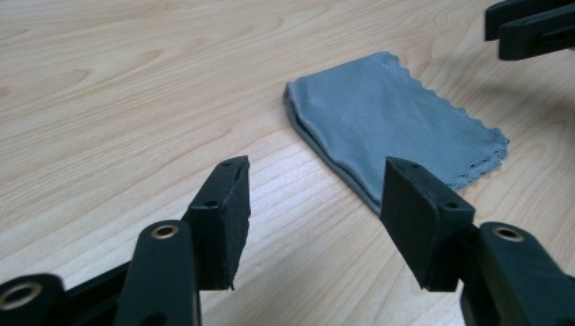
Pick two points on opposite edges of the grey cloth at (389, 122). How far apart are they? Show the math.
True size ≈ 12.1 cm
Edges: (335, 67), (455, 189)
Size in the image = √((455 − 335)² + (189 − 67)²) = 171 px
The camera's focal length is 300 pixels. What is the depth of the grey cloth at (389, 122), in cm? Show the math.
Distance = focal length × true size ÷ size in the image = 300 × 12.1 ÷ 171 = 21.2 cm
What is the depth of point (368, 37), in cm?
27.9
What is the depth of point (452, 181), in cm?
17.9
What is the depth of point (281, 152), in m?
0.17
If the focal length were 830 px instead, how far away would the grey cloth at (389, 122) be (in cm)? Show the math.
Distance = focal length × true size ÷ size in the image = 830 × 12.1 ÷ 171 = 58.7 cm
